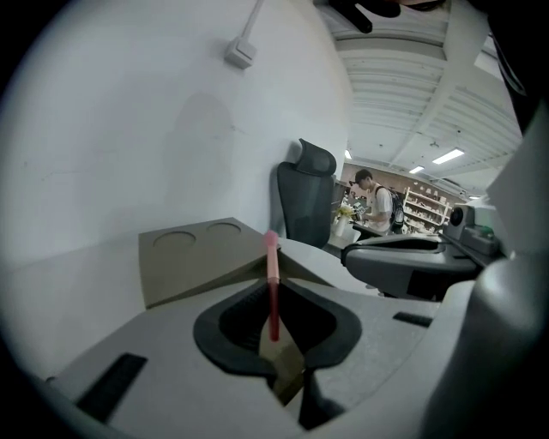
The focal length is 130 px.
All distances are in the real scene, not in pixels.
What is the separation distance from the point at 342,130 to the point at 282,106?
51.70 inches

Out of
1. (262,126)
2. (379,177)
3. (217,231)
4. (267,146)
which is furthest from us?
(379,177)

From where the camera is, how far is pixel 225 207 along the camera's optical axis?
17.06 inches

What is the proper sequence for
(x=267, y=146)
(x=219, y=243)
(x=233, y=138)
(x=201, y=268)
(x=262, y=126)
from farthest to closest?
(x=267, y=146), (x=262, y=126), (x=233, y=138), (x=219, y=243), (x=201, y=268)

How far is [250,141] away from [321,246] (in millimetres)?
779

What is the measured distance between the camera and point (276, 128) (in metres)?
0.492

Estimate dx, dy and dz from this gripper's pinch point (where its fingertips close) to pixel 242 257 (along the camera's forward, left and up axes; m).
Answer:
(0.102, 0.062, -0.016)

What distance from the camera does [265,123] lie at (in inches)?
17.20

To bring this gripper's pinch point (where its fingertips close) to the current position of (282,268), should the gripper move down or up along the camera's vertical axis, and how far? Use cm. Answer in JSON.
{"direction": "down", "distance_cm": 5.6}

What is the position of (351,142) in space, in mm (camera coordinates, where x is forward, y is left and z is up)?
(3858, -2784, 2687)

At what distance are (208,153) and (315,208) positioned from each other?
620 millimetres

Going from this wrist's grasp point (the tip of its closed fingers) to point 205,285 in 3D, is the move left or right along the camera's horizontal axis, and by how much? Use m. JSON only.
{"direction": "left", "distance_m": 0.099}

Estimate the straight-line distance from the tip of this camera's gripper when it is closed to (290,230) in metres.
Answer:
0.534

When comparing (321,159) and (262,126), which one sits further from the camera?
(321,159)

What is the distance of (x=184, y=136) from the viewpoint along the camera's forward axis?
254mm

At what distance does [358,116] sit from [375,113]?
0.415 m

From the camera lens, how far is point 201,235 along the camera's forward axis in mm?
247

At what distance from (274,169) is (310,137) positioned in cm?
40.9

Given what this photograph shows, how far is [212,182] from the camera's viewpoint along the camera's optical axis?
1.192 ft

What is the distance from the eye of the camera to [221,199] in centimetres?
41.1

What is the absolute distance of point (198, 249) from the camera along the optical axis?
207mm

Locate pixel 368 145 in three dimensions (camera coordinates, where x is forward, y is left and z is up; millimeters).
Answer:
(3565, -3300, 2517)

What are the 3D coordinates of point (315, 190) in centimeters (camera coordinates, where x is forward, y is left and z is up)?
(72.3, -24.1, 15.4)

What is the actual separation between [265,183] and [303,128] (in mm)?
424

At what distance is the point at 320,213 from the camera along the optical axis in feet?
2.591

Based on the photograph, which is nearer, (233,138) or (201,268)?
(201,268)

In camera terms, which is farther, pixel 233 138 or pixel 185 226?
pixel 233 138
